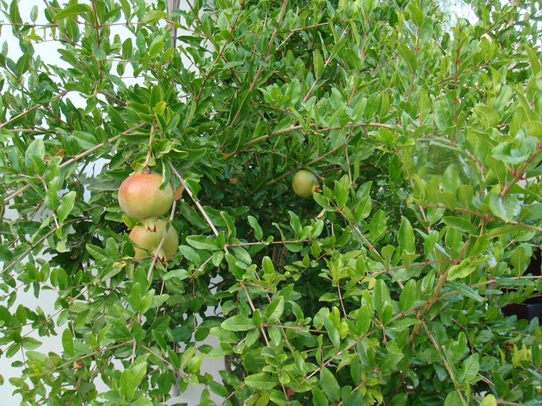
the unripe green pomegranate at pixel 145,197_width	7.0 centimetres
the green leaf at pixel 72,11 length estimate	5.1 centimetres
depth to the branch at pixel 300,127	91.6 centimetres
